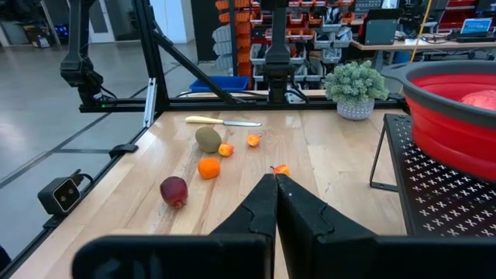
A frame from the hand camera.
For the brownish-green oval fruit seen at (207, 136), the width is 5.6 centimetres.
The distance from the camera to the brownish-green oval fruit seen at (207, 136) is 55.4 centimetres.
